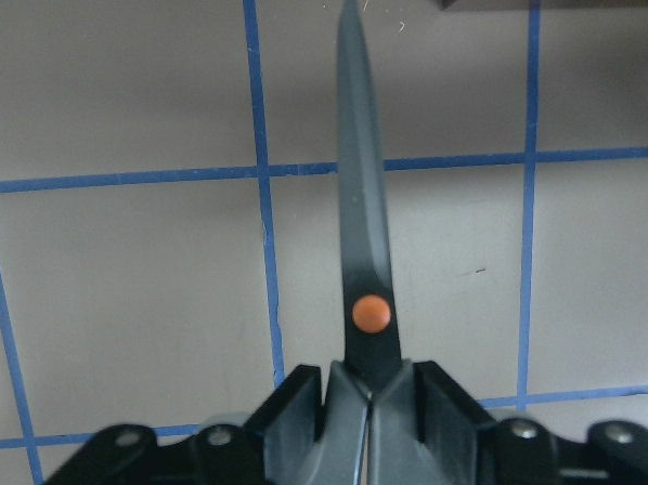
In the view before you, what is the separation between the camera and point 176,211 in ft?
1.438

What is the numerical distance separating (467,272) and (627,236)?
0.516 ft

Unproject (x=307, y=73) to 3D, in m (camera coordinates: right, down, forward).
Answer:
(-0.014, -0.144, 0.425)

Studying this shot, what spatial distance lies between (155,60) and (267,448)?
15.33 inches

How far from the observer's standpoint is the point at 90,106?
1.372 ft

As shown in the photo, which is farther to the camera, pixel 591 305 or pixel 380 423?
pixel 591 305

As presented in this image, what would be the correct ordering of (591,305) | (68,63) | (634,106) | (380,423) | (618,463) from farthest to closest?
(591,305) → (634,106) → (68,63) → (380,423) → (618,463)

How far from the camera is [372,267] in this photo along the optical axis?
135mm

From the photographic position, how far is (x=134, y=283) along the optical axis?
447mm

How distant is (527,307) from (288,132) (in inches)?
10.91

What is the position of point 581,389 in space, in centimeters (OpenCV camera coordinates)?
(25.5, 14.6, 49.5)

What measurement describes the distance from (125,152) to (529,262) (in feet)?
1.233

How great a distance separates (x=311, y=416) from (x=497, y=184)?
0.373m

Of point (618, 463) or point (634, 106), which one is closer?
point (618, 463)

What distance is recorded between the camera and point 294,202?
443mm

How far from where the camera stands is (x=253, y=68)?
1.383 ft

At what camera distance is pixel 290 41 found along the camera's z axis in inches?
16.53

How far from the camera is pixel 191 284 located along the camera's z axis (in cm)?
45.0

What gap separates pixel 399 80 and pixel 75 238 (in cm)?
31.2

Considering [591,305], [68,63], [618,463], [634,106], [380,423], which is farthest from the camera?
[591,305]

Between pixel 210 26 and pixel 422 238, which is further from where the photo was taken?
pixel 422 238

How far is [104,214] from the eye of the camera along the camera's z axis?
43.5cm

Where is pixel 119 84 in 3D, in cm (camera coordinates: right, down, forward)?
(-17.0, -13.1, 41.7)
